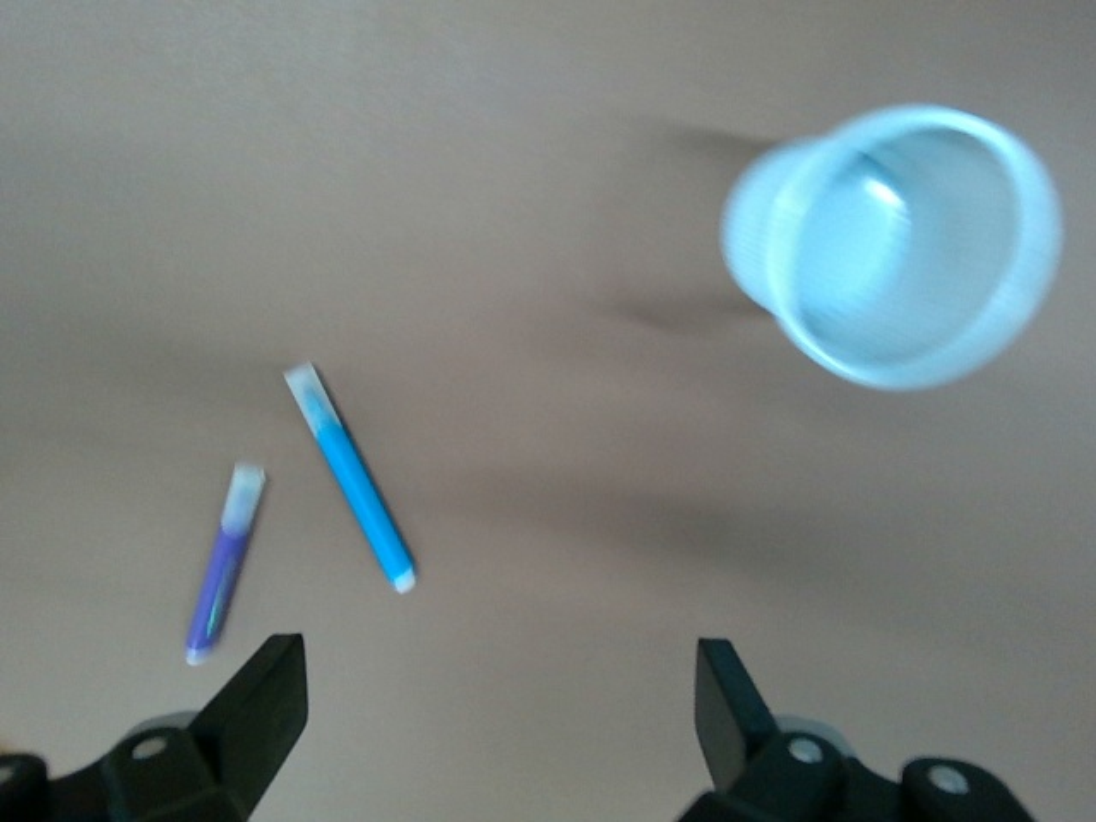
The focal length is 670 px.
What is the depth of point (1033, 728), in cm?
38.5
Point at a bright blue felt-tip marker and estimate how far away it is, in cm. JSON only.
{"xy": [302, 377], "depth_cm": 33.2}
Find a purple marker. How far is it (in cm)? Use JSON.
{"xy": [245, 488], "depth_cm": 35.2}
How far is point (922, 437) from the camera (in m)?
0.332
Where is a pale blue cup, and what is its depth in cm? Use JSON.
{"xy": [896, 238], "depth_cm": 29.1}
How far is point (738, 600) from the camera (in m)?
0.365
